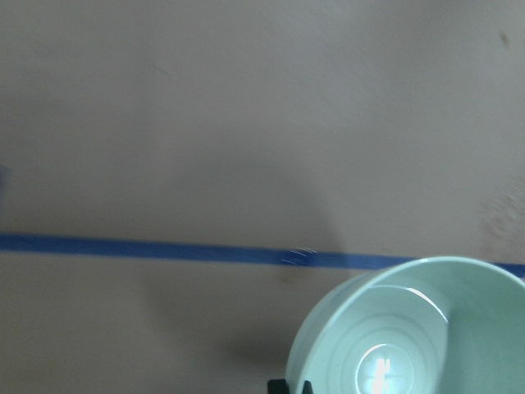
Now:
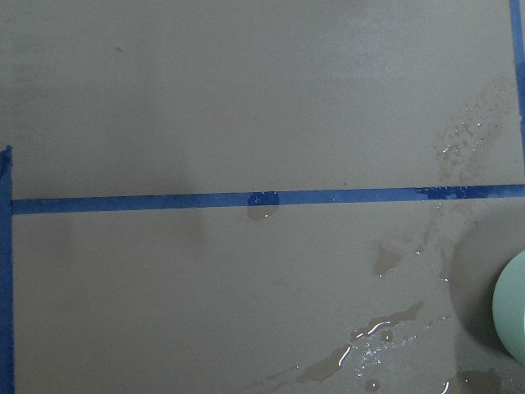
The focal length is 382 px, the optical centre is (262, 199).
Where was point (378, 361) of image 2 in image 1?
out of view
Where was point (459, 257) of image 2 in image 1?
out of view
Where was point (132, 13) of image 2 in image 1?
[229, 53]
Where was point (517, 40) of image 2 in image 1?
out of view
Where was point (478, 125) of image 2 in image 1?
out of view
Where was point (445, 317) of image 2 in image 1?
out of view
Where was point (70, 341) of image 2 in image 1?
out of view
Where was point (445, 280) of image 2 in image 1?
hidden
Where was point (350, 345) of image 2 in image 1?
out of view
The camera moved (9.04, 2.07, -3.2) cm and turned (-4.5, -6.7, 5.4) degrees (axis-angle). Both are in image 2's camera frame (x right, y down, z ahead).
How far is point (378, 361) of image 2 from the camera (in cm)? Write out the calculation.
Same point in image 1: out of view, so can't triangulate
Depth ≈ 28.3 cm
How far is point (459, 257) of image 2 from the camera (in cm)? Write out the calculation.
Same point in image 1: out of view, so can't triangulate
Depth ≈ 29.7 cm
